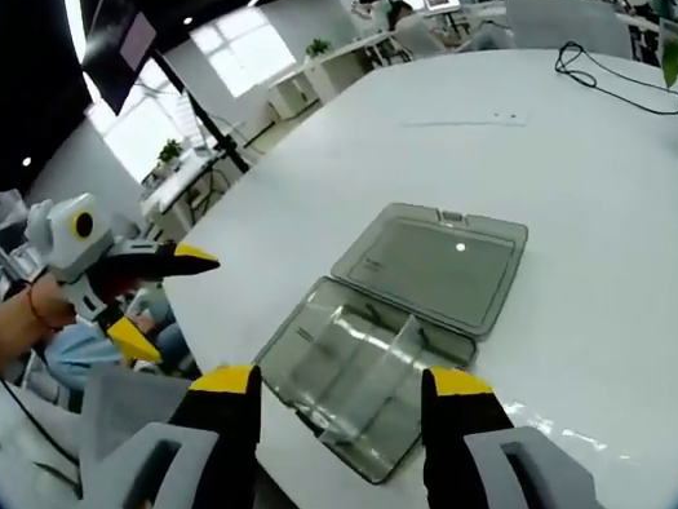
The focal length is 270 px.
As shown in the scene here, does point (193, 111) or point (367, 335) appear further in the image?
point (193, 111)

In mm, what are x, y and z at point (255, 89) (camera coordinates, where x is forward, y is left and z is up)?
(4319, 1599, 3102)

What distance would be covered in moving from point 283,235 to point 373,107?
1.534ft

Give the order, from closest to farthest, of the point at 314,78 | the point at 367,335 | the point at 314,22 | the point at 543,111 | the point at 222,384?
the point at 222,384
the point at 367,335
the point at 543,111
the point at 314,78
the point at 314,22

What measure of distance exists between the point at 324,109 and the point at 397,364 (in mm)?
929

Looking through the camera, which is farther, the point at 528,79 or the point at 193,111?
the point at 193,111

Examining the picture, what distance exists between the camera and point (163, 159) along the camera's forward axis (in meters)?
2.578

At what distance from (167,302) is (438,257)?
1.283m

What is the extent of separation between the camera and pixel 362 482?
0.159m

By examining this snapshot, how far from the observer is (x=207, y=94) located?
387.6cm

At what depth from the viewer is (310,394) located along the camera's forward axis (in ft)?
0.768

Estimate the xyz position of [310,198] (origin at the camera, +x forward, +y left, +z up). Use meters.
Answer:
(0.482, 0.051, 0.101)

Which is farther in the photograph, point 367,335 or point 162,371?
point 162,371

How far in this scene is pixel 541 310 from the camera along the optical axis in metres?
0.180

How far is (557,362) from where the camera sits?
14.7 cm

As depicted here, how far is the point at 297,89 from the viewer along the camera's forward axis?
4163 millimetres

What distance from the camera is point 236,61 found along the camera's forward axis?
392.9cm

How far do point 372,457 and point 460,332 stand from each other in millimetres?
120

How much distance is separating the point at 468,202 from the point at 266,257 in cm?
30.6

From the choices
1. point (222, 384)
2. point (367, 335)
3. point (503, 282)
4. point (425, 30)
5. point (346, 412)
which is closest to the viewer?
point (222, 384)

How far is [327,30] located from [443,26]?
456.8 centimetres

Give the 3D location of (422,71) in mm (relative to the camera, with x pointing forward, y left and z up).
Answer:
(736, -281, 611)

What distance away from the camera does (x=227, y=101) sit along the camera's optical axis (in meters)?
4.134
